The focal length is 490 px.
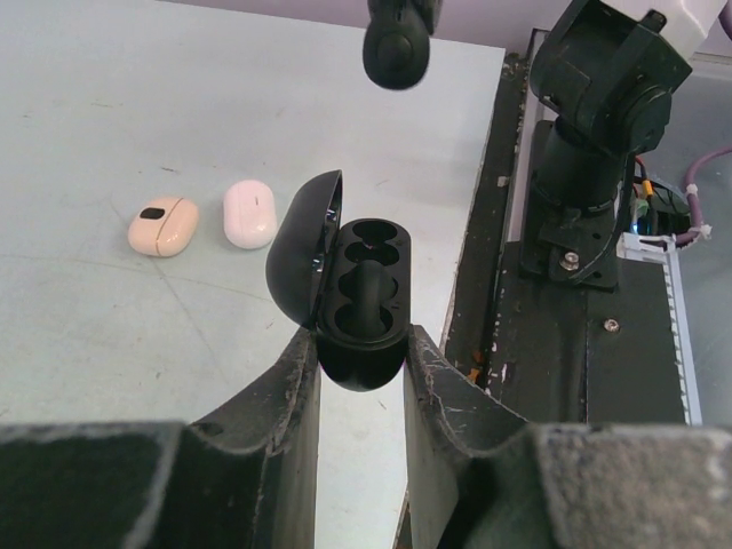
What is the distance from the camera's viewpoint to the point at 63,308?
1.135ft

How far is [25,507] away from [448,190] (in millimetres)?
415

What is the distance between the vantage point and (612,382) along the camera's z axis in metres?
0.304

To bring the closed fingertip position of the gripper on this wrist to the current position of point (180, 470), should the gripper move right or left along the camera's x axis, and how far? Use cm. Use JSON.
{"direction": "left", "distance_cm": 1.6}

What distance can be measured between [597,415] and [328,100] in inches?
15.50

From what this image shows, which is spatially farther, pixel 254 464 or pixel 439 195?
pixel 439 195

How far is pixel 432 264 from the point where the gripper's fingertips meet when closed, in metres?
0.230

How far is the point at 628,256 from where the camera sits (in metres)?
0.370

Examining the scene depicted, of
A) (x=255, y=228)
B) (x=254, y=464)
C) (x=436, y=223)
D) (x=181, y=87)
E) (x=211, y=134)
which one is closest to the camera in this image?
(x=254, y=464)

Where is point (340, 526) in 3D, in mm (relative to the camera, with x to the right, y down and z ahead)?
(-13, 132, 257)

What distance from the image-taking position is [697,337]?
0.327 meters

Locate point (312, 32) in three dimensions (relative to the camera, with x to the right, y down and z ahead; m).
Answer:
(-0.066, -0.302, 0.614)

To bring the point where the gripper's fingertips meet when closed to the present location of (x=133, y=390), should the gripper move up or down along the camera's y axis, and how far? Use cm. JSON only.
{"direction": "down", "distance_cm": 5.4}

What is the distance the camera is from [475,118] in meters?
0.496

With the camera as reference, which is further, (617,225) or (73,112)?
(73,112)

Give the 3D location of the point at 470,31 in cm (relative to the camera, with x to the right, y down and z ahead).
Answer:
(13.7, -31.8, 63.8)

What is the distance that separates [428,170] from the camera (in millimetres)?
443

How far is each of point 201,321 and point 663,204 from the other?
1.250 feet

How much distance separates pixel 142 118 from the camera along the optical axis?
495 millimetres

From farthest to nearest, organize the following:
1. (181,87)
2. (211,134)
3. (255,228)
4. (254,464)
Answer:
(181,87) > (211,134) > (255,228) > (254,464)

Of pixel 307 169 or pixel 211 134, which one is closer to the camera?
pixel 307 169

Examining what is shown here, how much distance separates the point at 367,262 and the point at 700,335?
0.300m

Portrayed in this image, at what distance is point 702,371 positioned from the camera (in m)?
0.311

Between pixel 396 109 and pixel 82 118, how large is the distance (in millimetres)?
315

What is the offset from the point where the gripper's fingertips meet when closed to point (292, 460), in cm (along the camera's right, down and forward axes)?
(-1.2, 1.1, -7.3)

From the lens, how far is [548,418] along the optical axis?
29.1 centimetres

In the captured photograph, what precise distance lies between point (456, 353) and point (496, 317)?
38 millimetres
